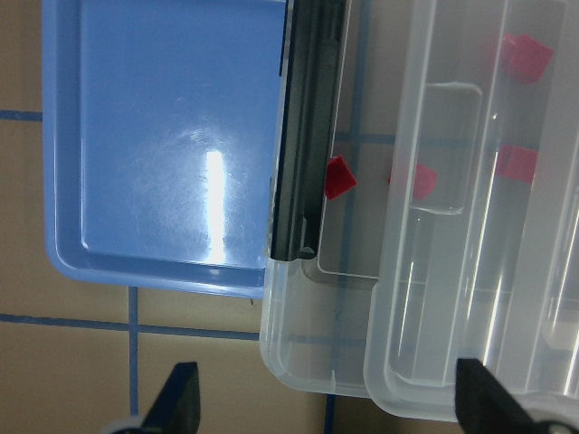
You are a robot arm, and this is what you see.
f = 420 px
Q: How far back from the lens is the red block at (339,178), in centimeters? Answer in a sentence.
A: Seen from the camera, the red block at (339,178) lies at a depth of 39.2 centimeters.
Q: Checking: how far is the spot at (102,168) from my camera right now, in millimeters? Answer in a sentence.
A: The distance between the lens and the spot at (102,168) is 452 millimeters.
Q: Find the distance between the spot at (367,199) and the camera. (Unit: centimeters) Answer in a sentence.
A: The range from the camera to the spot at (367,199) is 45.0 centimeters.
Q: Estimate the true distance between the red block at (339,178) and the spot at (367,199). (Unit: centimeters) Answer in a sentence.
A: The distance of the red block at (339,178) from the spot at (367,199) is about 7.1 centimeters.
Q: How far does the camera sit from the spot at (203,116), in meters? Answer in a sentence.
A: The distance between the lens and the spot at (203,116) is 0.438 meters.
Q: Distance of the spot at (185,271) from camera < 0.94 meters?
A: yes
